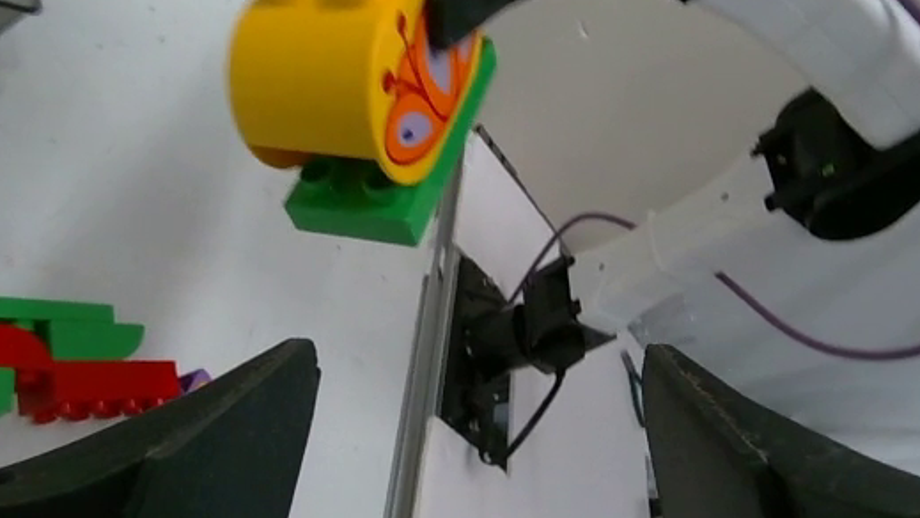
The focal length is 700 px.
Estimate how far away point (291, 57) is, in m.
0.128
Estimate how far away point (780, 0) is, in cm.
32.0
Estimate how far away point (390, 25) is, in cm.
12.8
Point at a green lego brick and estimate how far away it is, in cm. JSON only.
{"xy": [75, 341], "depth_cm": 32.6}
